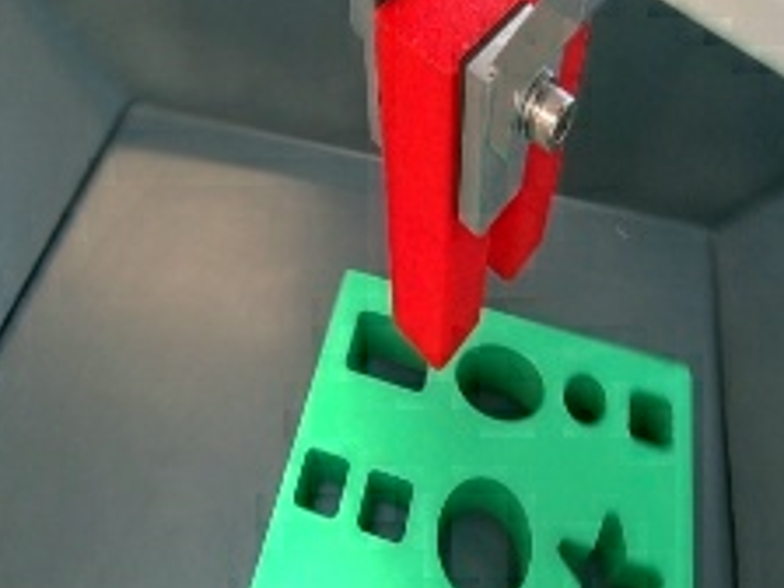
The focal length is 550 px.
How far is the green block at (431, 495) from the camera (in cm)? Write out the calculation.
Actual size ≈ 23.4 cm
Opposite edges: (281, 495), (691, 495)
Apparent size = 691 - 281 = 410 px
Depth = focal length · actual size / apparent size = 550 · 23.4 / 410 = 31.4 cm
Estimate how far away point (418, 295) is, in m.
0.171
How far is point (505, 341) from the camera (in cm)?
35.2
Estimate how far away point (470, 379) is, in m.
0.376
